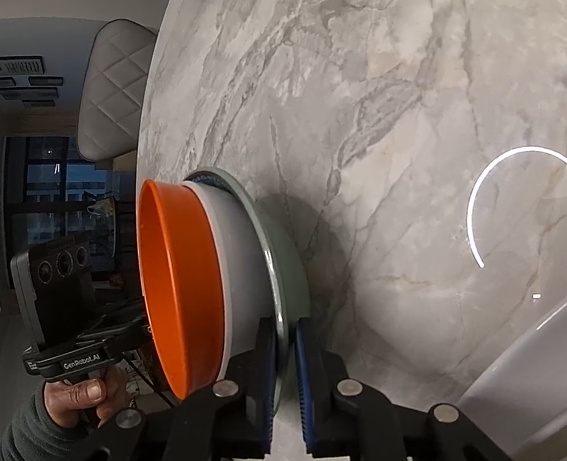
[request] Estimate the real-world distance between the spot at column 487, row 314 and the spot at column 55, row 33. Use cm.
[reply] 241.0 centimetres
[request] Estimate the real-world distance between the spot at column 87, row 188 and the spot at column 204, row 321. Use cm.
[reply] 504.9 centimetres
[request] Estimate the real-world distance between the spot at column 479, row 323 and the spot at column 237, row 332. Use cm.
[reply] 9.2 centimetres
[request] what is distance of the spot at column 487, row 314 to the camera
Use cm.
[reply] 9.2 centimetres
[request] How far is the spot at column 55, row 33 from me, looking through this camera (cm)?
[reply] 135.5 centimetres
[request] From this vantage point, how far off is the spot at column 268, row 229 (cm)?
[reply] 12.8 centimetres
